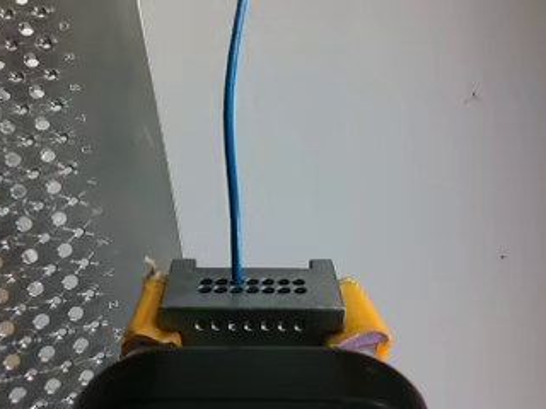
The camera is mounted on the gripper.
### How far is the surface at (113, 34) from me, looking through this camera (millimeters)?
The surface at (113, 34) has a depth from the camera of 335 mm.

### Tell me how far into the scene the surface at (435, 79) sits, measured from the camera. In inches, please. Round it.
Relative to the camera, the surface at (435, 79) sits at a depth of 48 in.

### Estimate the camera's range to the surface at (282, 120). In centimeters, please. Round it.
From where the picture was taken, the surface at (282, 120) is about 106 cm away.

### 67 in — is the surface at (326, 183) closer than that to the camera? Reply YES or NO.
YES.

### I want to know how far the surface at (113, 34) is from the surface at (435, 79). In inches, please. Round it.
The Euclidean distance from the surface at (113, 34) to the surface at (435, 79) measures 40 in.

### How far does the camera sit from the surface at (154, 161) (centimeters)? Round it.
The distance between the lens and the surface at (154, 161) is 34 cm.

